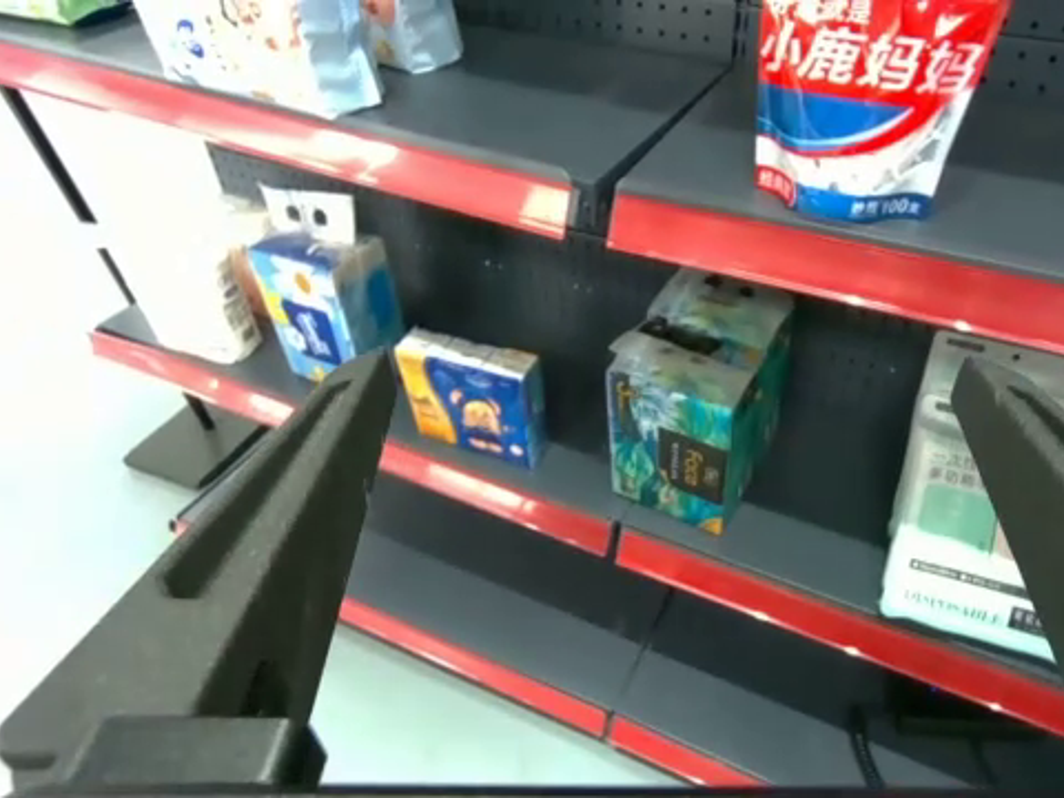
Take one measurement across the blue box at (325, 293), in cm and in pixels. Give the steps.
Actual span ≈ 16.1 cm
Opposite edges: (269, 318), (389, 266)
Apparent span = √((389 - 269)² + (318 - 266)²) = 131 px
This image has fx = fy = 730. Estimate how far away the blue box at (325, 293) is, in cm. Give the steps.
Distance from the camera = focal length · actual span / apparent span = 730 · 16.1 / 131 = 89.7 cm
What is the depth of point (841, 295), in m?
0.473
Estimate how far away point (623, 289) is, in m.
0.926
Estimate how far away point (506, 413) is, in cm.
78.5
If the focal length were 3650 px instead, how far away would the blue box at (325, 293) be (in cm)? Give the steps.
Distance from the camera = focal length · actual span / apparent span = 3650 · 16.1 / 131 = 448.6 cm
